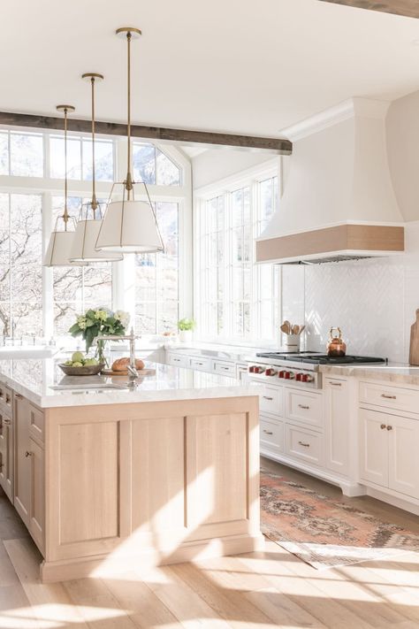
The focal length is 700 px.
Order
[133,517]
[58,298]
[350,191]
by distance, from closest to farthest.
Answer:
[133,517]
[350,191]
[58,298]

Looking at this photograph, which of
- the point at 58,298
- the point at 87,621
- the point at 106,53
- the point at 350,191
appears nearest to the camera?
the point at 87,621

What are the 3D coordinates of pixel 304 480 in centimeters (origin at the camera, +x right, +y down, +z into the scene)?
(73, 127, 537)

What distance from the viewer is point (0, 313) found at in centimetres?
802

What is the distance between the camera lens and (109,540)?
3.50 m

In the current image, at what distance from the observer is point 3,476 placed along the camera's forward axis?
4.77 metres

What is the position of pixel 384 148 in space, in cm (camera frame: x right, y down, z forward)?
(134, -128, 539)

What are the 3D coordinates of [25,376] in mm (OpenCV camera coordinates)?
(-1133, 380, 4309)

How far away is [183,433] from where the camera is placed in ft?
12.0

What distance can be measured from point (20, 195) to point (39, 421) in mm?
5136

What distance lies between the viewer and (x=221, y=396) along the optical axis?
368cm

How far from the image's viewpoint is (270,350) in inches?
271

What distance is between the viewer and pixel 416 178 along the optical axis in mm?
5121

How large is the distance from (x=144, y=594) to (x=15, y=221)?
5.76 meters

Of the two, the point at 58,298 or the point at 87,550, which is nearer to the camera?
the point at 87,550

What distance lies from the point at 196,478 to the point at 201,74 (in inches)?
103

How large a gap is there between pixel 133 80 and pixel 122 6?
1147 mm

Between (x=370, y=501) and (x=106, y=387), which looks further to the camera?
(x=370, y=501)

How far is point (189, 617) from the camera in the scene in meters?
3.00

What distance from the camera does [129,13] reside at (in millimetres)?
3680

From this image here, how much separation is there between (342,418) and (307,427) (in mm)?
481

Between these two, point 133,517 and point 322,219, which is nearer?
point 133,517

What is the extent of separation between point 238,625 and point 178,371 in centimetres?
195
